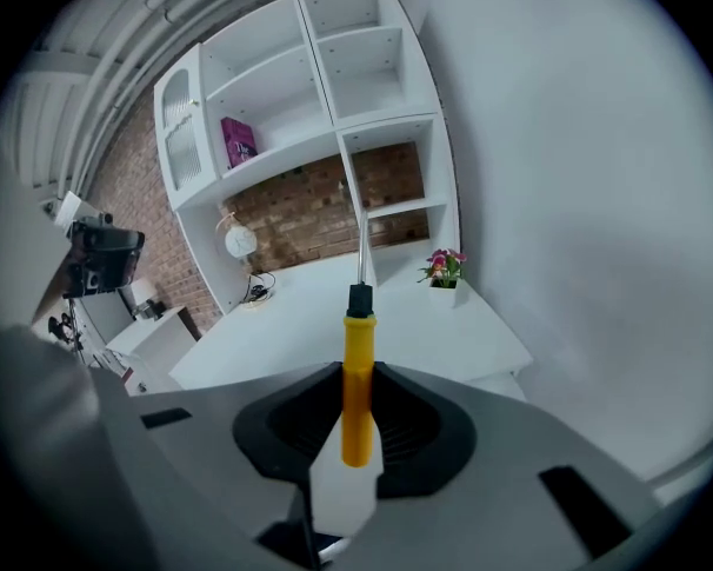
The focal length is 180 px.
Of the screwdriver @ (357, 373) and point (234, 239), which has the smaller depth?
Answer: That's the screwdriver @ (357, 373).
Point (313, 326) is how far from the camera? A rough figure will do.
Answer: I'd estimate 513 mm.
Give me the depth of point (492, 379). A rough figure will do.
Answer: Close to 272 mm.
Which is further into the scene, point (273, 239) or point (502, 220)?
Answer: I think point (273, 239).
